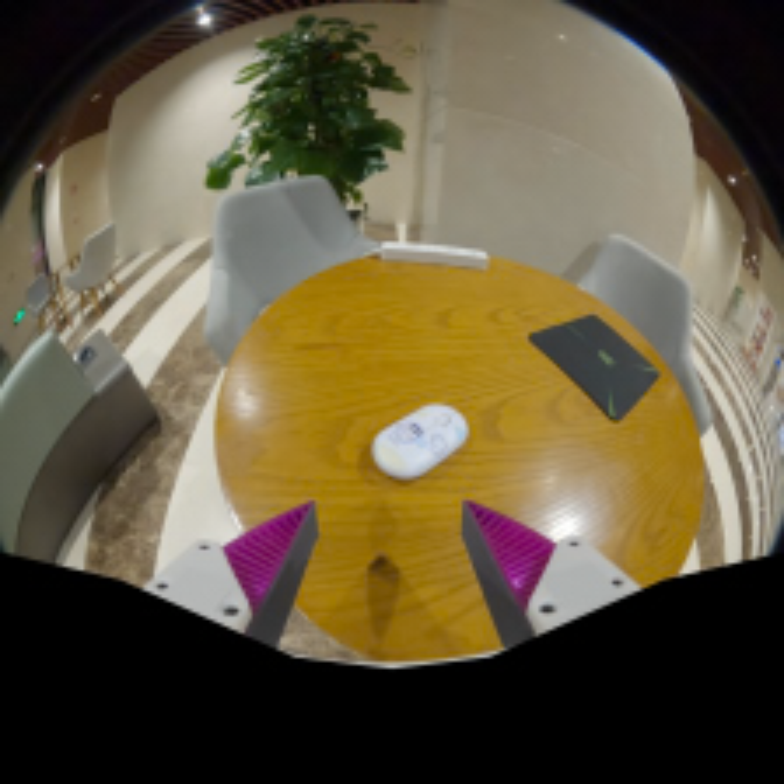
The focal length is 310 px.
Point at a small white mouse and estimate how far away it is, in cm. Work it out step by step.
Location: (418, 442)
Edge pixels: (408, 419), (434, 464)
Size in pixels = sqrt((434 - 408)^2 + (464 - 419)^2) = 52 px
True size: about 5.1 cm
Depth = focal length * true size / size in pixels = 310 * 5.1 / 52 = 30.4 cm
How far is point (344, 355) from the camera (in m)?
0.401
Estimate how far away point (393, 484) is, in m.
0.277
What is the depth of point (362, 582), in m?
0.211
